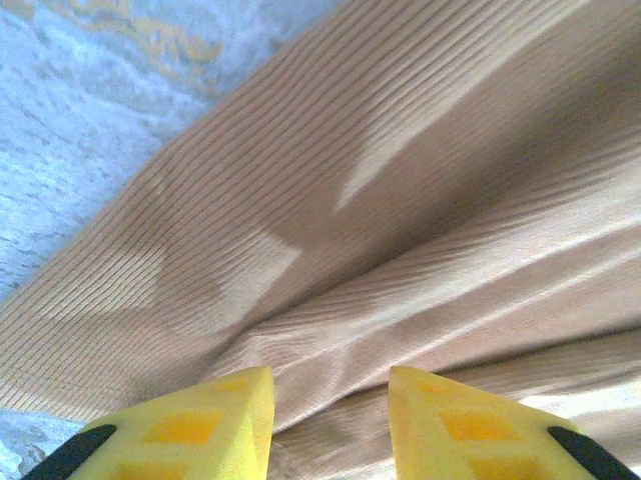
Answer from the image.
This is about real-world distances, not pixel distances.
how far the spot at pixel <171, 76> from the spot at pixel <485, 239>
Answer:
About 2.8 inches.
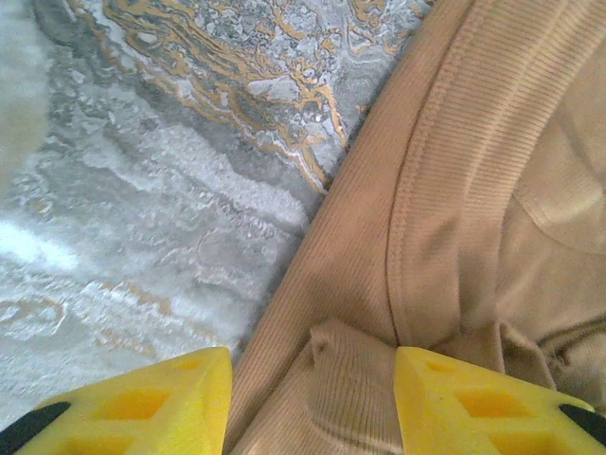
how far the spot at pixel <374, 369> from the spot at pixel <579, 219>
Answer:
About 4.5 inches.
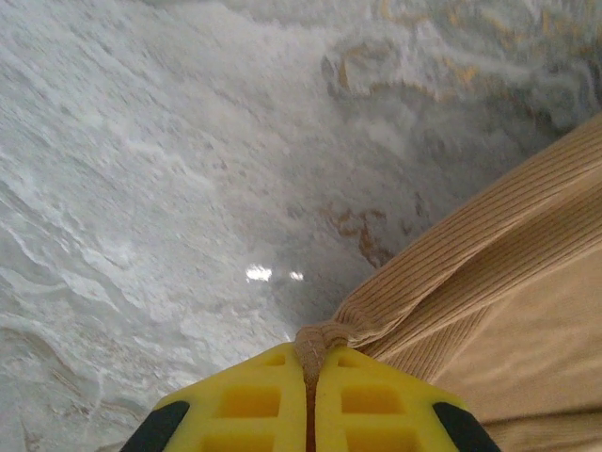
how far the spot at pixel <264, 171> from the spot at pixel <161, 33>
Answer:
About 2.6 inches.
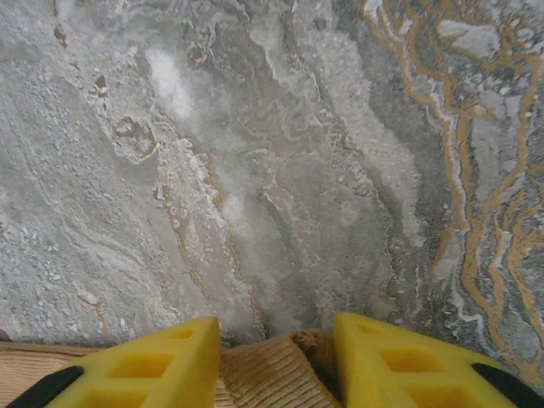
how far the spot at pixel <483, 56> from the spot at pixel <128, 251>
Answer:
About 5.1 inches.
